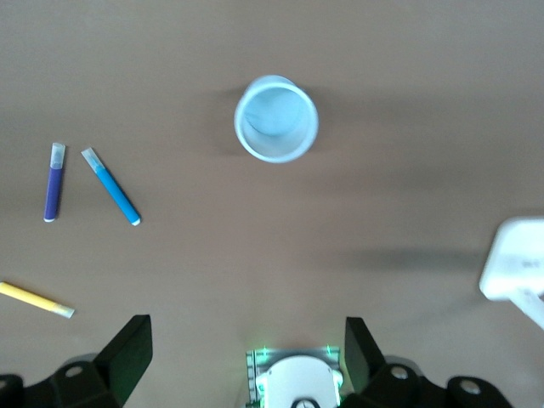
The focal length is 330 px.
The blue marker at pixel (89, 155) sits 0.419 m from the gripper's fingertips.
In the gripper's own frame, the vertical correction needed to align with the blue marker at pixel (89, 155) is 0.096 m up.
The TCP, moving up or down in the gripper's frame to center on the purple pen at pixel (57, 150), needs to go 0.102 m up.
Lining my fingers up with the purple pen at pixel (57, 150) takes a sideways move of 0.294 m left.
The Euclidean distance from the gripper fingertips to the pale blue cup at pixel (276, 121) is 0.342 m.
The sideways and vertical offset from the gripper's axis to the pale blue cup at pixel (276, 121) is 0.017 m right and 0.142 m up.
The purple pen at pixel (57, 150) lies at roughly 0.463 m from the camera.
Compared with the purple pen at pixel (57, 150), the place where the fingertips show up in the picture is lower.
